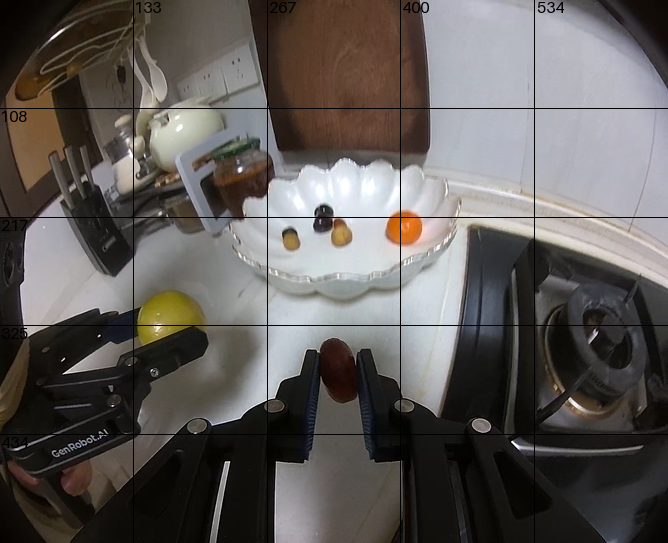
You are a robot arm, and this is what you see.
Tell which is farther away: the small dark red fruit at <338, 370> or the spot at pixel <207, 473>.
small dark red fruit at <338, 370>
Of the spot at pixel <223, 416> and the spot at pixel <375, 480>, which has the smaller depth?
spot at pixel <375, 480>
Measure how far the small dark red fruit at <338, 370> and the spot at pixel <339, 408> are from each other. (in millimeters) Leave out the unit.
104
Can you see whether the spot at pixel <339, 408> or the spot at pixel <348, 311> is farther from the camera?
spot at pixel <348, 311>
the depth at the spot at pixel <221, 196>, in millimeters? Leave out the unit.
409
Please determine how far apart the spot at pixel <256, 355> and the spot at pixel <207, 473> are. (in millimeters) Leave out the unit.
199
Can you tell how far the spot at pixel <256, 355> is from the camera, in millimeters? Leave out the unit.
245
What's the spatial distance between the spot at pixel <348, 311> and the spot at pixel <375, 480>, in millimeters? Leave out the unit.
167
